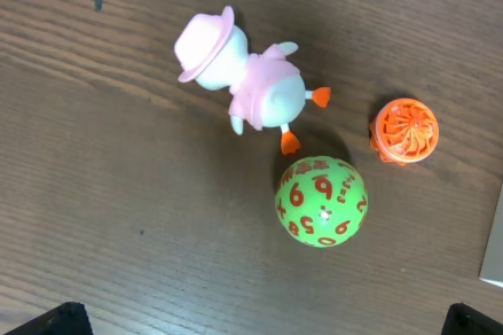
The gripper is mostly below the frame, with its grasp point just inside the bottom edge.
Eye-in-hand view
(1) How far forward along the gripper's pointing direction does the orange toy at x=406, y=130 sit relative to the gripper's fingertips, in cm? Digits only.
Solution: 21.5
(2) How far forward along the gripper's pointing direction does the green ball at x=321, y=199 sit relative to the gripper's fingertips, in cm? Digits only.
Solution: 14.5
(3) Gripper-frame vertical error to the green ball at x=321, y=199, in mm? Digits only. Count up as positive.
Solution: -39
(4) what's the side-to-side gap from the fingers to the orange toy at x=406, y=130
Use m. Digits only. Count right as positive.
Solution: +0.116
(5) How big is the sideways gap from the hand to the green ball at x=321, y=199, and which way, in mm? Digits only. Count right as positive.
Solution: +41
